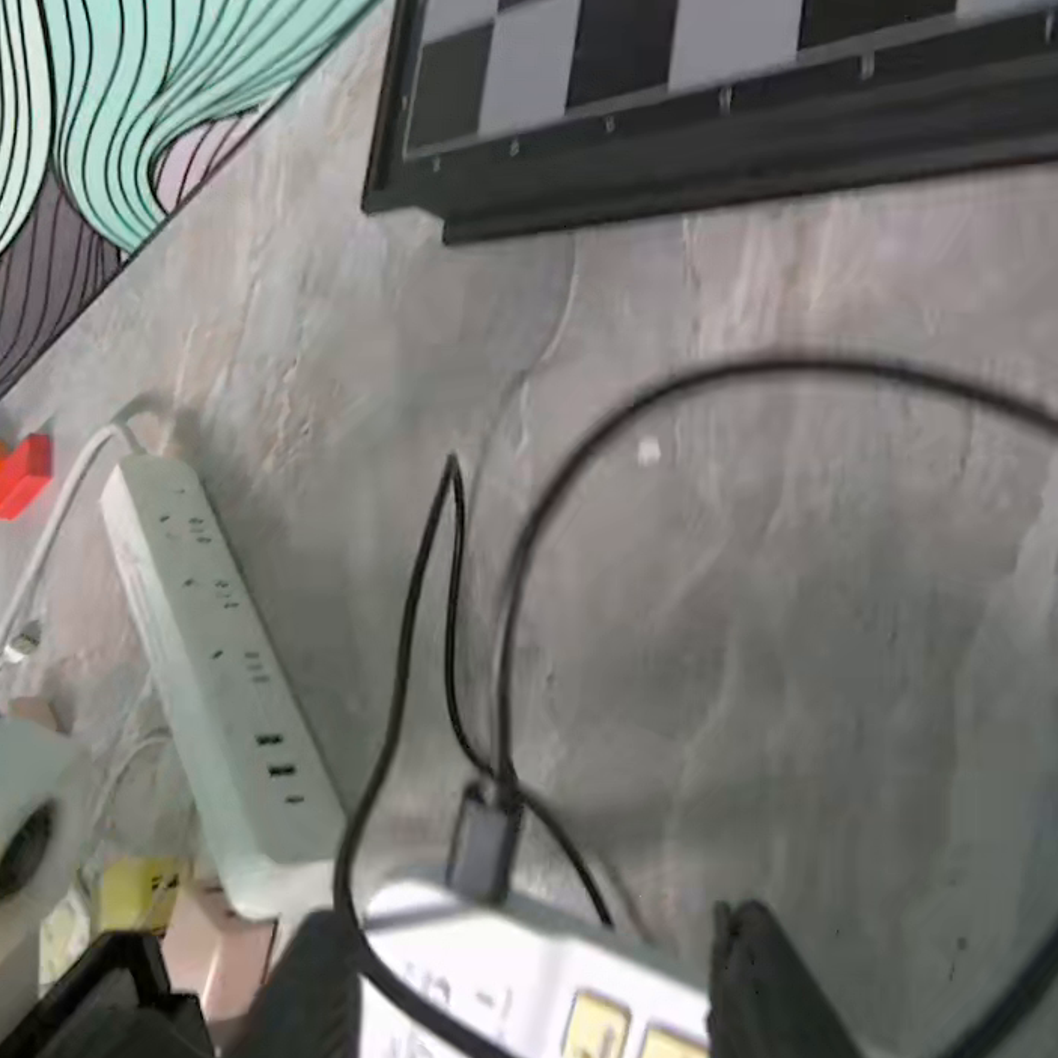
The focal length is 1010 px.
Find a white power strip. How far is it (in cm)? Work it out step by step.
Location: (253, 766)
Edge pixels: (163, 703), (277, 665)
Apparent span = sqrt((277 - 163)**2 + (703 - 665)**2) = 120 px
True span ~ 4.6 cm
Distance from the camera = focal length * true span / apparent span = 1010 * 4.6 / 120 = 38.7 cm
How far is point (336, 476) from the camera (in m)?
0.429
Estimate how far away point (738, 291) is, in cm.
30.6
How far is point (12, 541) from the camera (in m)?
0.675
